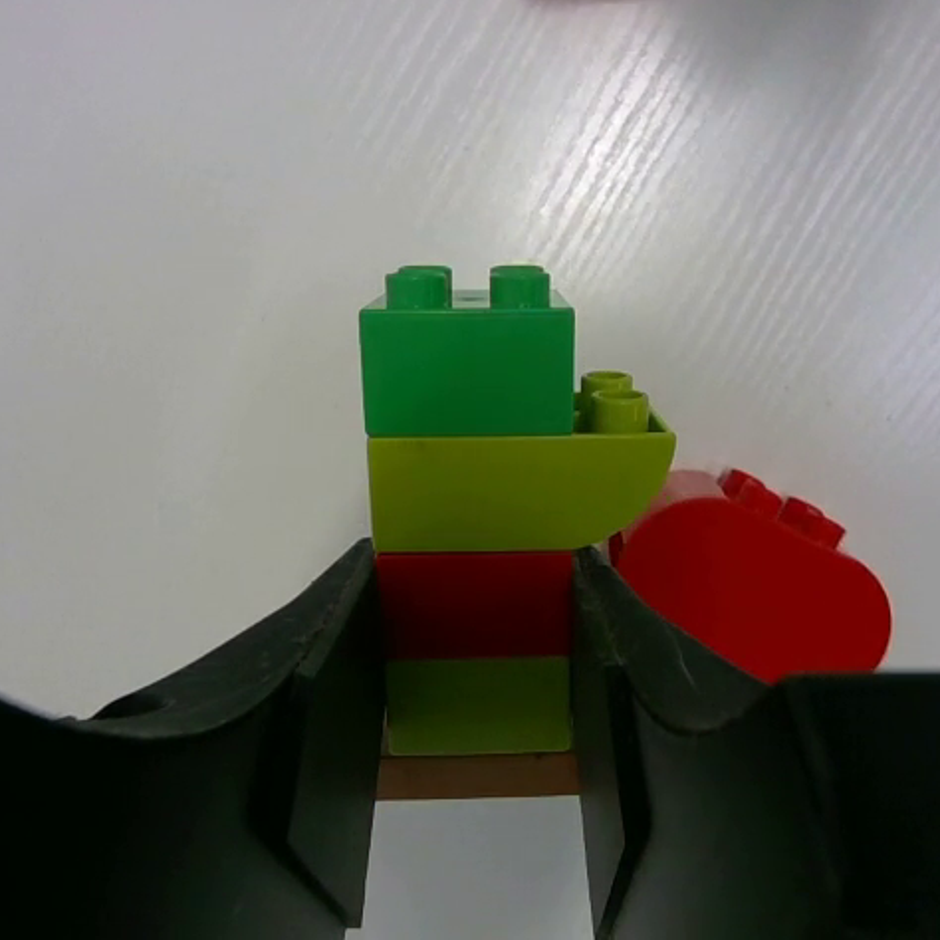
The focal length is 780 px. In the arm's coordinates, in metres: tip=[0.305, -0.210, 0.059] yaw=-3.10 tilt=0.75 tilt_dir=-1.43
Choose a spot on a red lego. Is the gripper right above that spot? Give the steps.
Red lego: pixel (453, 603)
Spot straight below the gripper: (480, 561)
Error right in the image: about -0.002 m
Error up in the image: about -0.002 m
Image right, in the arm's axes = (cos(yaw), sin(yaw)) = (cos(-3.10), sin(-3.10)) = (-0.999, -0.042)
Image up, in the arm's axes = (-sin(yaw), cos(yaw)) = (0.042, -0.999)
Move = error right * image right + error up * image up = -0.002 * (-0.999, -0.042) + (-0.002) * (0.042, -0.999) = (0.002, 0.002) m
Goal = tip + move = (0.305, -0.210) + (0.002, 0.002) = (0.307, -0.208) m
Length of the move = sqrt(0.002^2 + 0.002^2) = 0.003 m
Lined up (within 0.02 m)? 0.003 < 0.02, so yes
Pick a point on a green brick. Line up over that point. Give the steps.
Green brick: pixel (453, 706)
Spot straight below the gripper: (480, 561)
Error right in the image: about -0.003 m
Error up in the image: about -0.022 m
Image right, in the arm's axes = (cos(yaw), sin(yaw)) = (cos(-3.10), sin(-3.10)) = (-0.999, -0.042)
Image up, in the arm's axes = (-sin(yaw), cos(yaw)) = (0.042, -0.999)
Move = error right * image right + error up * image up = -0.003 * (-0.999, -0.042) + (-0.022) * (0.042, -0.999) = (0.002, 0.022) m
Goal = tip + move = (0.305, -0.210) + (0.002, 0.022) = (0.307, -0.188) m
Length of the move = sqrt(0.002^2 + 0.022^2) = 0.022 m
Lined up before moving (within 0.02 m)? 0.022 >= 0.02, so no
